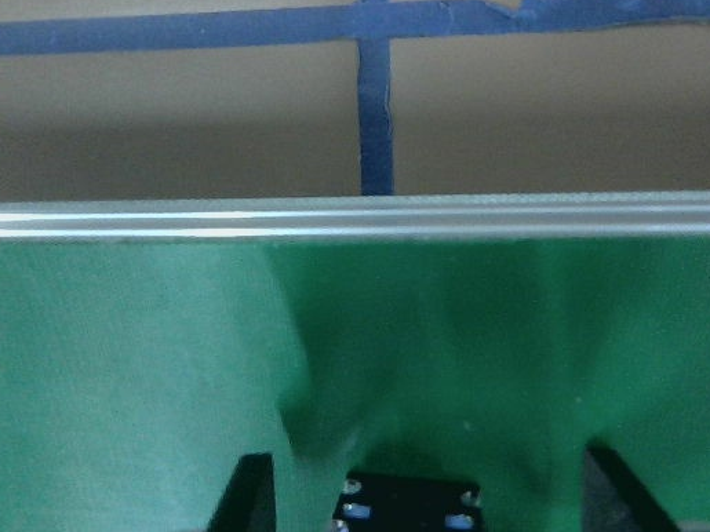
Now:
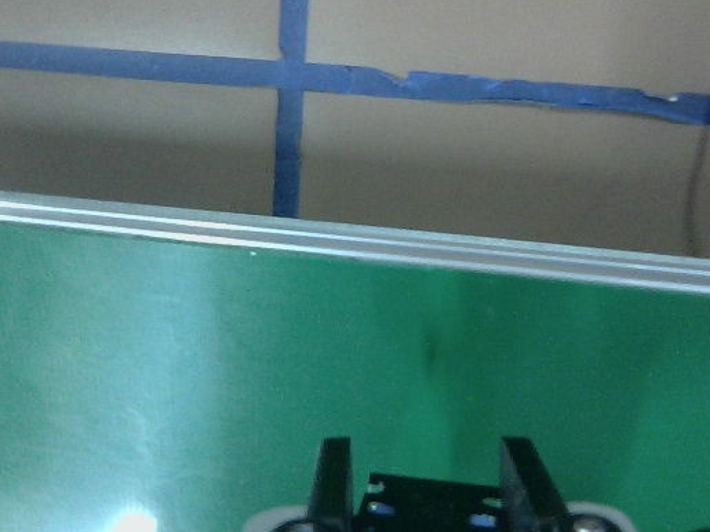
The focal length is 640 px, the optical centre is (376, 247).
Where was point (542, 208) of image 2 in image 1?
[702, 153]
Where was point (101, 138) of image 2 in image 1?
[142, 128]
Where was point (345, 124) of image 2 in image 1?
[444, 75]
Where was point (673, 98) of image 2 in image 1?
out of view
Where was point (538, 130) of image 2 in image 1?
[693, 53]
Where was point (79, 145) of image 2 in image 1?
[116, 140]
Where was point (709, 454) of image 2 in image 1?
out of view
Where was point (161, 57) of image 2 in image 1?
[208, 18]
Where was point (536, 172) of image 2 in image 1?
[693, 108]
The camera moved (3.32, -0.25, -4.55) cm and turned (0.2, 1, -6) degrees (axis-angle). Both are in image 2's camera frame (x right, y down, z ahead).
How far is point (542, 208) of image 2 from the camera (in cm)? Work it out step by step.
Same point in image 1: (702, 153)
Lens distortion: small
Without the rotation = (702, 153) rotated by (-0.2, -1, 6) degrees = (696, 190)
Disparity in x = 696 - 542 = 154 px
Pixels from centre = 696 - 376 = 320 px
Depth = (focal length · move right - pixels from centre · move ahead) / disparity = (640 · 3.32 - 320 · (-4.55)) / 154 = (2124.8 - (-1456)) / 154 = 3580.8 / 154 = 23.3 cm
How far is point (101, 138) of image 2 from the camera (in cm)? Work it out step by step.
Same point in image 1: (142, 128)
Lens distortion: small
Without the rotation = (142, 128) rotated by (-0.2, -1, 6) degrees = (143, 105)
Disparity in x = 143 - 101 = 42 px
Pixels from centre = 143 - 376 = -233 px
Depth = (focal length · move right - pixels from centre · move ahead) / disparity = (640 · 3.32 - (-233) · (-4.55)) / 42 = (2124.8 - 1060.15) / 42 = 1064.65 / 42 = 25.3 cm
